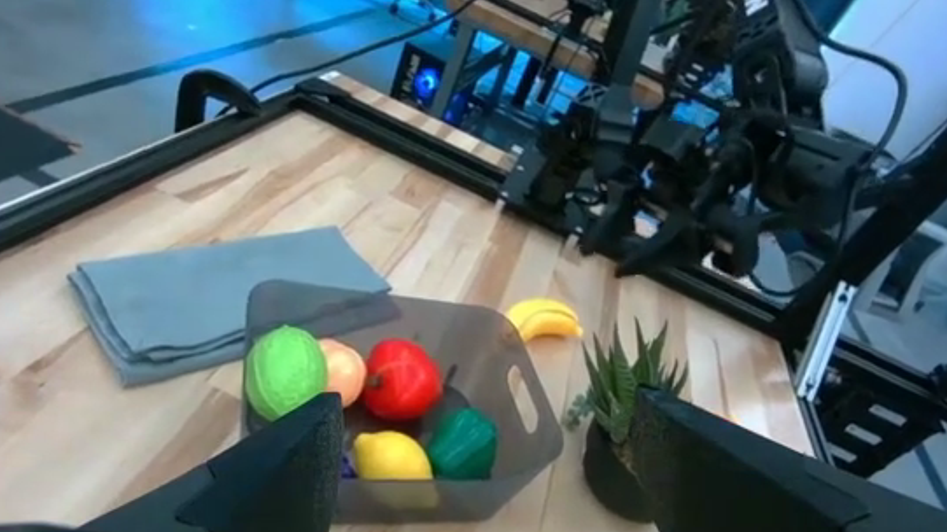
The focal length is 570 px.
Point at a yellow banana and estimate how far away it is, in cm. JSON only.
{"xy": [540, 317], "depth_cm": 55.0}
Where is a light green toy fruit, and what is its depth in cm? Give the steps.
Position in the image: (287, 370)
Edge pixels: (245, 391), (320, 349)
Size in pixels = sqrt((320 - 245)**2 + (391 - 349)**2) = 86 px
Physical size ~ 5.0 cm
Distance from the camera = focal length * physical size / size in pixels = 570 * 5.0 / 86 = 33.1 cm
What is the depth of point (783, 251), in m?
2.31
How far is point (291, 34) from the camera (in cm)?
360.9
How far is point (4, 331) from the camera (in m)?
0.37
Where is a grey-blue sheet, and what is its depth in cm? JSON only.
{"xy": [163, 300], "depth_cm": 42.3}
